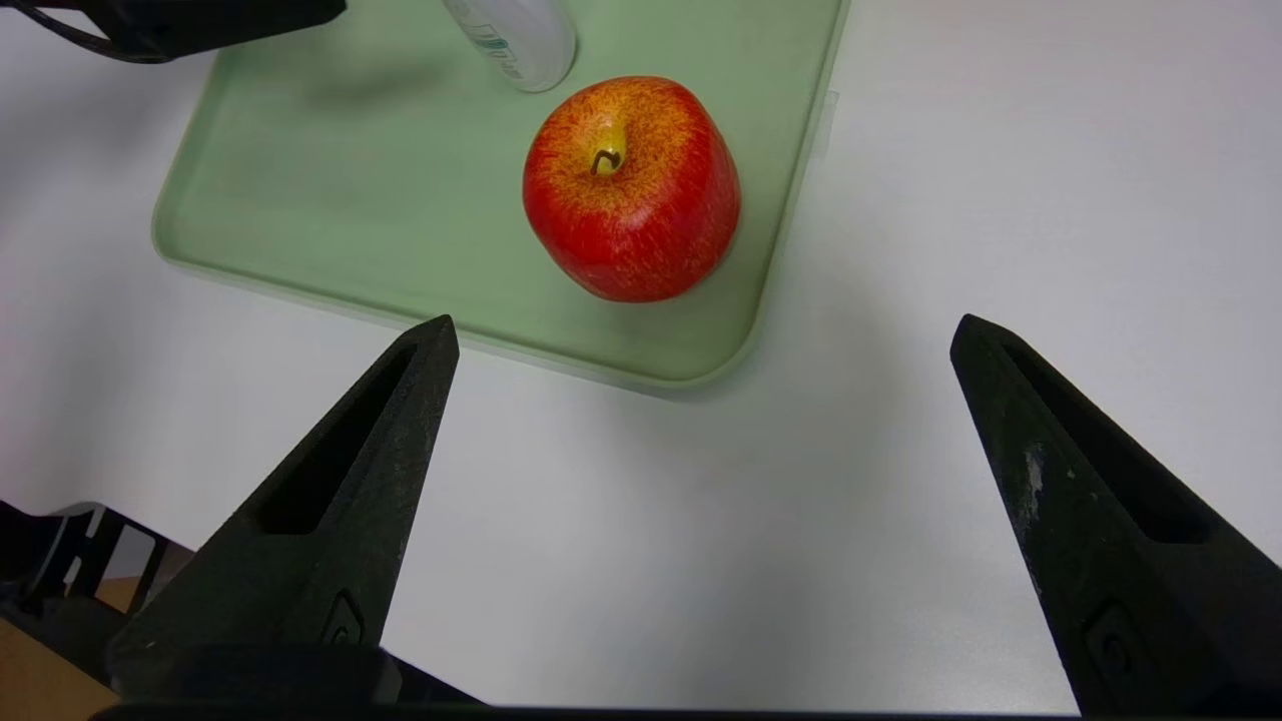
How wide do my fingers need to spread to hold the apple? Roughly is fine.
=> Close to 7 cm.
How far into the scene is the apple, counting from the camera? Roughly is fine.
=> Estimated at 21 cm.
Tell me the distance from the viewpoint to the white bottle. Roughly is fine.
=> I'd say 29 cm.
